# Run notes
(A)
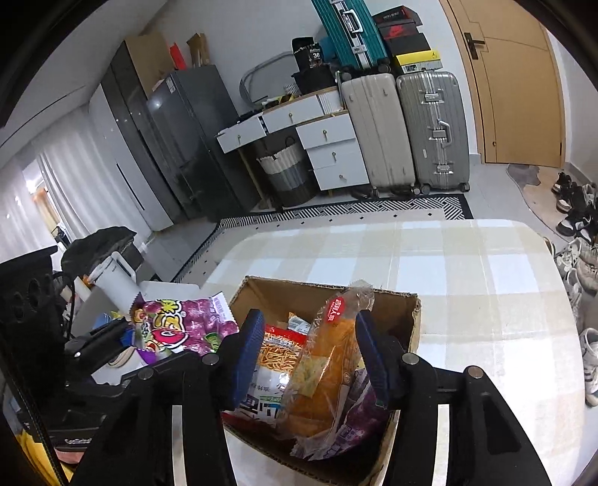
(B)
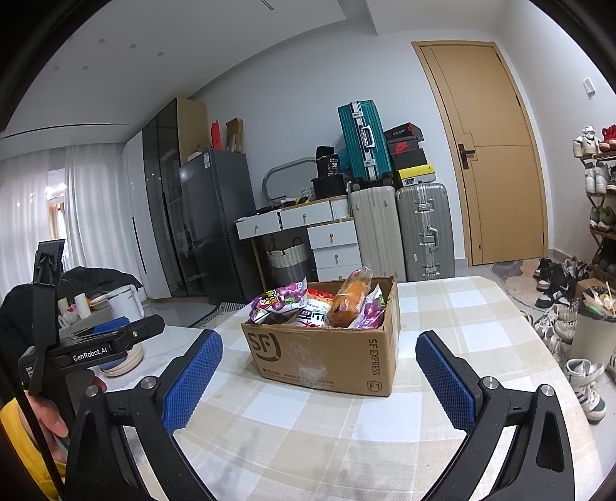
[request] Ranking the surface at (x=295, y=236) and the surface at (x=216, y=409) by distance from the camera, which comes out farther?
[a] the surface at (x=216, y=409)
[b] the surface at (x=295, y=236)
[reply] [b]
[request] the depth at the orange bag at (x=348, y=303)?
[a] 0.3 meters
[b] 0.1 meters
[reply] [a]
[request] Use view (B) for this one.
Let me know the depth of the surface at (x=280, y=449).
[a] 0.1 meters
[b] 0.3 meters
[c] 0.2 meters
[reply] [c]
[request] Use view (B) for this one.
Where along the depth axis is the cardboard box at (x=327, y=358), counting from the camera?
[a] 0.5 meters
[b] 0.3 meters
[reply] [b]
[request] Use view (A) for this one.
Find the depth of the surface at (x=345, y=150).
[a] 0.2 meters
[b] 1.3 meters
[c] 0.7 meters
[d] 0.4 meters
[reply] [b]
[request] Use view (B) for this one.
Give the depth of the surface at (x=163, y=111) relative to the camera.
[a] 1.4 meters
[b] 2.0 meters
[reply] [b]
